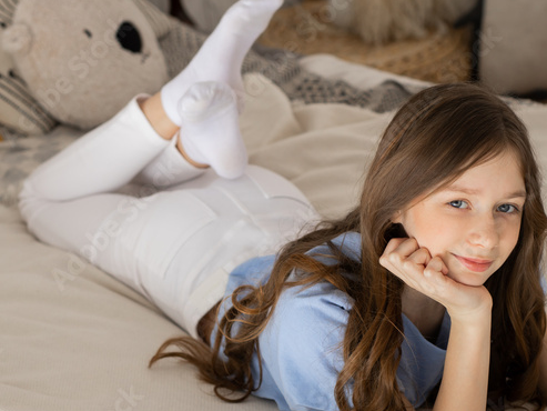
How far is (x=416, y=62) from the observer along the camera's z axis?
2718 mm

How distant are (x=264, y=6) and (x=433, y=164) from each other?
0.69 meters

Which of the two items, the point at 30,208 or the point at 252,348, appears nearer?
the point at 252,348

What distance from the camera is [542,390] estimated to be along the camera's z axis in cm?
125

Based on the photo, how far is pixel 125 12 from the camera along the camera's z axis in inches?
87.2

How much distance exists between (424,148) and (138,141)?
69cm

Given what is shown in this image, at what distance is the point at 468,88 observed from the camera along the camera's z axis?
1.12 meters

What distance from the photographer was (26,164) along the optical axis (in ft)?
6.62

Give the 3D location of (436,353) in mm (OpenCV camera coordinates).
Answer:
(204, 186, 1198)

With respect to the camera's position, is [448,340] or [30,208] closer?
[448,340]

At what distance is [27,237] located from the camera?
5.53 feet

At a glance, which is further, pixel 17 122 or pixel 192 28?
pixel 192 28

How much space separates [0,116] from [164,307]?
33.2 inches

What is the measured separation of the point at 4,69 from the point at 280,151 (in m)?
0.68

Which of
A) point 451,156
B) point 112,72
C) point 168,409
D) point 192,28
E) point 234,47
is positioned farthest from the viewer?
point 192,28

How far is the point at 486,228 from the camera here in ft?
3.38

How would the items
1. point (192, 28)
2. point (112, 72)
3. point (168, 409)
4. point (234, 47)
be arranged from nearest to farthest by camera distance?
1. point (168, 409)
2. point (234, 47)
3. point (112, 72)
4. point (192, 28)

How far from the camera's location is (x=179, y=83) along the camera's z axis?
5.25 ft

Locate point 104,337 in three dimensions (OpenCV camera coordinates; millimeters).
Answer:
(-236, 186, 1381)

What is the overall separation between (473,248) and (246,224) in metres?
0.52

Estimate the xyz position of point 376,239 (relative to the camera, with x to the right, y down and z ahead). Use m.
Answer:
(0.12, 0.04, 1.13)

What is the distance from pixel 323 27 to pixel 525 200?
1942mm

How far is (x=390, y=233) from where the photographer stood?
3.78 ft
